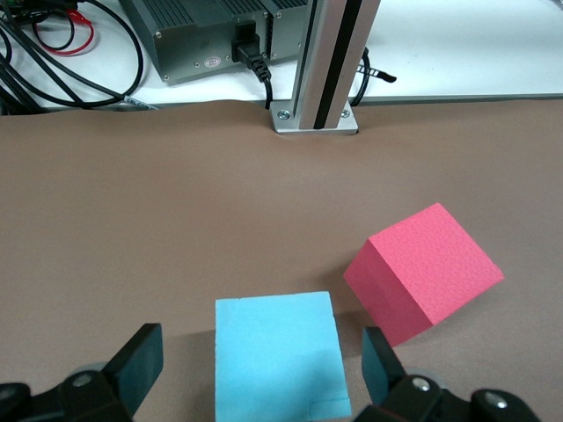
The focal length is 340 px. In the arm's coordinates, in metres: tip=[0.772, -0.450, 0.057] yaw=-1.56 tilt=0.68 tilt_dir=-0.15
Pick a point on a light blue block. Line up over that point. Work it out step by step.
Light blue block: pixel (278, 356)
Where the gripper would land: (262, 344)
Error right in the picture ≈ 0.008 m
Error up in the picture ≈ -0.005 m
Picture right, in the arm's axes = (cos(yaw), sin(yaw)) = (cos(-1.56), sin(-1.56)) = (0.011, -1.000)
Picture up, in the arm's axes = (-sin(yaw), cos(yaw)) = (1.000, 0.011)
Move = error right × picture right + error up × picture up = 0.008 × (0.011, -1.000) + (-0.005) × (1.000, 0.011) = (-0.005, -0.008) m
Target = tip + move = (0.772, -0.450) + (-0.005, -0.008) = (0.767, -0.458) m
Distance to move = √((-0.005)² + (-0.008)²) = 0.009 m
Already lined up (within 0.02 m)? 0.009 < 0.02, so yes
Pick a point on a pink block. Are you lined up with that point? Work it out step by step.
Pink block: pixel (420, 268)
Where the gripper would land: (262, 344)
Error right in the picture ≈ 0.090 m
Error up in the picture ≈ 0.043 m
Picture right, in the arm's axes = (cos(yaw), sin(yaw)) = (cos(-1.56), sin(-1.56)) = (0.011, -1.000)
Picture up, in the arm's axes = (-sin(yaw), cos(yaw)) = (1.000, 0.011)
Move = error right × picture right + error up × picture up = 0.090 × (0.011, -1.000) + 0.043 × (1.000, 0.011) = (0.044, -0.090) m
Target = tip + move = (0.772, -0.450) + (0.044, -0.090) = (0.816, -0.540) m
Distance to move = √(0.044² + (-0.090)²) = 0.100 m
Lined up (within 0.02 m)? 0.100 ≥ 0.02, so no
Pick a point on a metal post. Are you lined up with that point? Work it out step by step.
Metal post: pixel (339, 24)
Where the gripper would land: (262, 344)
Error right in the picture ≈ 0.043 m
Error up in the picture ≈ 0.198 m
Picture right, in the arm's axes = (cos(yaw), sin(yaw)) = (cos(-1.56), sin(-1.56)) = (0.011, -1.000)
Picture up, in the arm's axes = (-sin(yaw), cos(yaw)) = (1.000, 0.011)
Move = error right × picture right + error up × picture up = 0.043 × (0.011, -1.000) + 0.198 × (1.000, 0.011) = (0.198, -0.041) m
Target = tip + move = (0.772, -0.450) + (0.198, -0.041) = (0.970, -0.491) m
Distance to move = √(0.198² + (-0.041)²) = 0.202 m
Lined up (within 0.02 m)? 0.202 ≥ 0.02, so no
